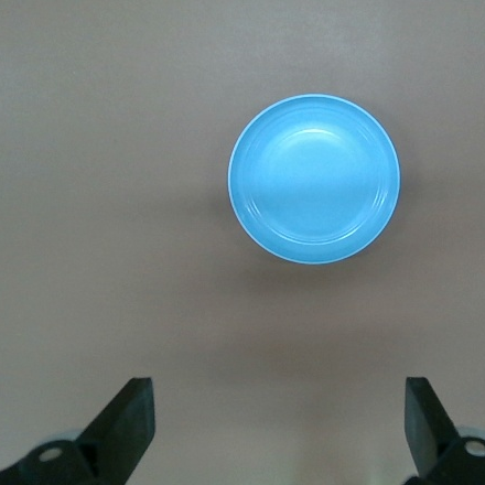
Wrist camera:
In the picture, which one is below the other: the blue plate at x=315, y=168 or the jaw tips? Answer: The jaw tips.
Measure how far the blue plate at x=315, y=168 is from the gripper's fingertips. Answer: 364 mm.
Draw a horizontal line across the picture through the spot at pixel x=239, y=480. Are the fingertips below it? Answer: No.
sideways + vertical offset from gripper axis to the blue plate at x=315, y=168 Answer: 19 mm to the right; 99 mm up.
